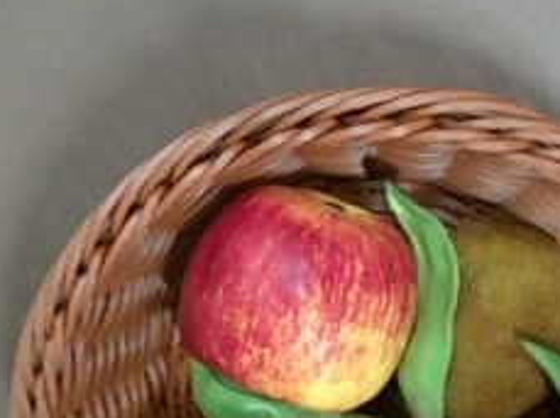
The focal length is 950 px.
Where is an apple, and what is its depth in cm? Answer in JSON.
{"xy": [297, 282], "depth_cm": 27.2}
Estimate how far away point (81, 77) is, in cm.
34.7
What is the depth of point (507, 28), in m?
0.34
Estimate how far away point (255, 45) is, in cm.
34.3
